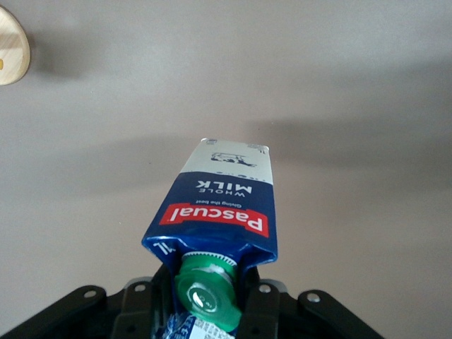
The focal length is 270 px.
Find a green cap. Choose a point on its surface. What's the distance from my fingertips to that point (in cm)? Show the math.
Where the fingertips would meet: at (211, 276), depth ≈ 16.4 cm
Green cap: at (205, 280), depth ≈ 12.2 cm
Forward = object depth - fingertip depth = 12.2 - 16.4 = -4.2 cm
Right of the fingertips ≈ 0.0 cm
Down from the fingertips ≈ -1.4 cm
Total distance = √(forward² + right² + down²) = √((-4.2)² + 0.0² + (-1.4)²) = 4.4 cm
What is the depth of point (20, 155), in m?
0.53
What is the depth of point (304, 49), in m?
0.44
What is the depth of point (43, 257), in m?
0.62
